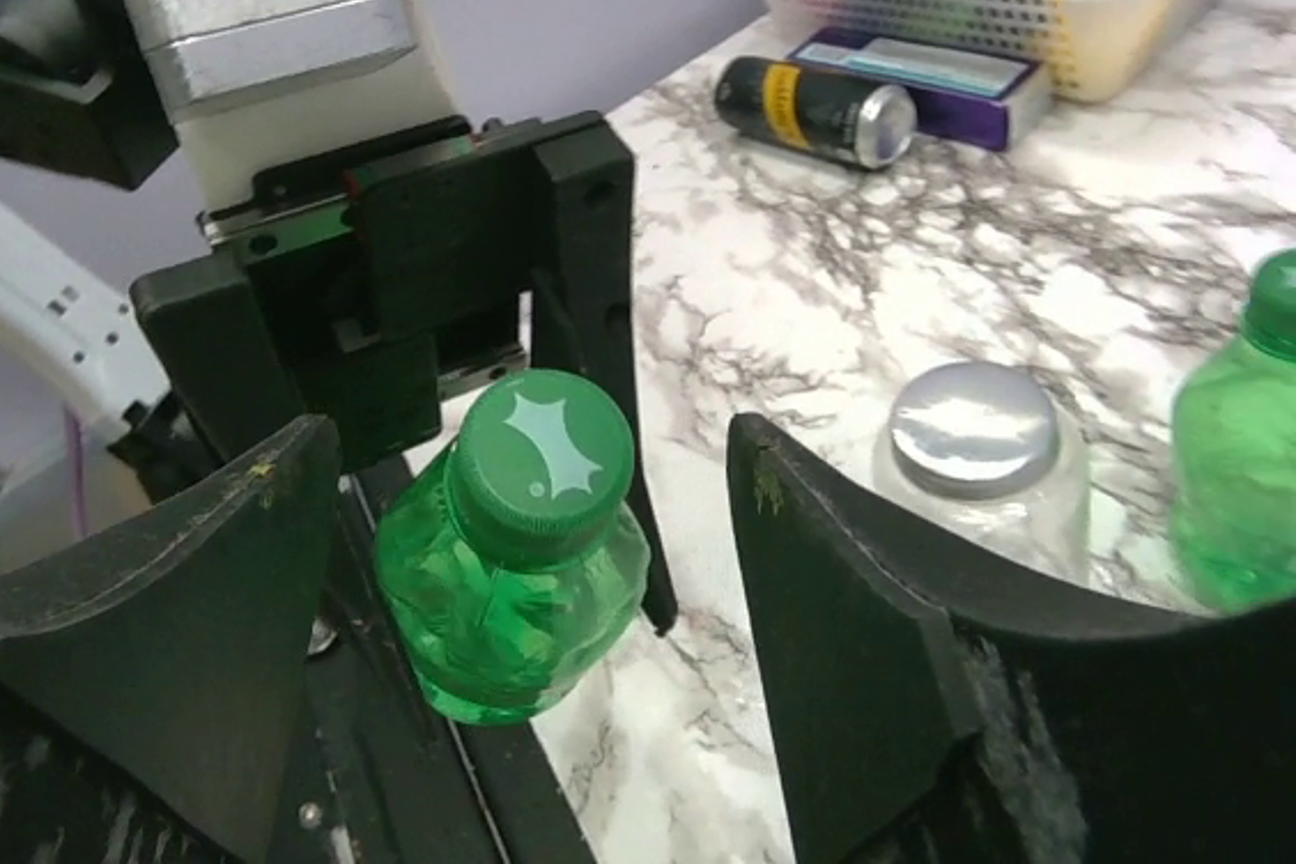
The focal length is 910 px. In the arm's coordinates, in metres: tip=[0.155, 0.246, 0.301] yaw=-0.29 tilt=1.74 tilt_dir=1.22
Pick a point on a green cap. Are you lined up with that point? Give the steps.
Green cap: pixel (543, 456)
Going straight down, the gripper lands at: (529, 436)
Error right in the image ≈ 0.002 m
Error up in the image ≈ -0.004 m
Image right, in the arm's axes = (cos(yaw), sin(yaw)) = (cos(-0.29), sin(-0.29)) = (0.958, -0.286)
Image up, in the arm's axes = (-sin(yaw), cos(yaw)) = (0.286, 0.958)
Move = error right × image right + error up × image up = 0.002 × (0.958, -0.286) + (-0.004) × (0.286, 0.958) = (0.001, -0.004) m
Target = tip + move = (0.155, 0.246) + (0.001, -0.004) = (0.156, 0.242) m
Distance to move = √(0.001² + (-0.004)²) = 0.004 m
Lined up (within 0.02 m)? 0.004 < 0.02, so yes
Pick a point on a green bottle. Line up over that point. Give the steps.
Green bottle: pixel (511, 552)
Going straight down, the gripper lands at: (529, 436)
Error right in the image ≈ -0.009 m
Error up in the image ≈ -0.012 m
Image right, in the arm's axes = (cos(yaw), sin(yaw)) = (cos(-0.29), sin(-0.29)) = (0.958, -0.286)
Image up, in the arm's axes = (-sin(yaw), cos(yaw)) = (0.286, 0.958)
Move = error right × image right + error up × image up = -0.009 × (0.958, -0.286) + (-0.012) × (0.286, 0.958) = (-0.012, -0.009) m
Target = tip + move = (0.155, 0.246) + (-0.012, -0.009) = (0.143, 0.237) m
Distance to move = √((-0.012)² + (-0.009)²) = 0.015 m
Lined up already (within 0.02 m)? 0.015 < 0.02, so yes
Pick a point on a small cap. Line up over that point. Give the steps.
Small cap: pixel (970, 426)
Going straight down, the gripper lands at: (529, 436)
Error right in the image ≈ 0.092 m
Error up in the image ≈ 0.109 m
Image right, in the arm's axes = (cos(yaw), sin(yaw)) = (cos(-0.29), sin(-0.29)) = (0.958, -0.286)
Image up, in the arm's axes = (-sin(yaw), cos(yaw)) = (0.286, 0.958)
Move = error right × image right + error up × image up = 0.092 × (0.958, -0.286) + 0.109 × (0.286, 0.958) = (0.119, 0.078) m
Target = tip + move = (0.155, 0.246) + (0.119, 0.078) = (0.274, 0.324) m
Distance to move = √(0.119² + 0.078²) = 0.142 m
Lined up already (within 0.02 m)? 0.142 ≥ 0.02, so no
